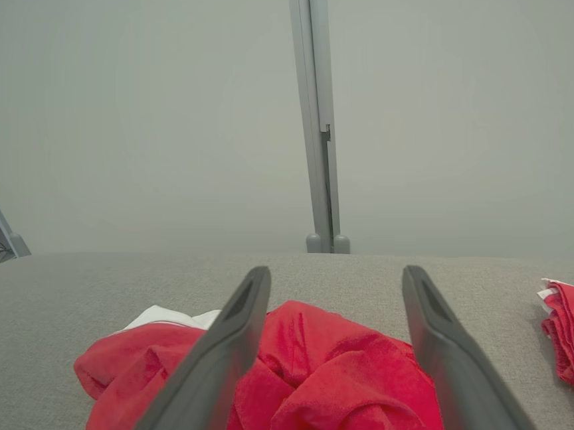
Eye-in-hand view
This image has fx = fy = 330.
Operator: What's the camera's distance to the spot at (252, 85)? Tell me briefly.
Robot: It's roughly 73.0 cm from the lens.
Operator: The slanted grey frame bar @ (16, 245) — depth? Tell me briefly.
Robot: The camera is 113.2 cm from the slanted grey frame bar @ (16, 245).
Operator: Guess how far the spot at (58, 385) is from the lens. Tell me briefly.
Robot: Approximately 31.4 cm.
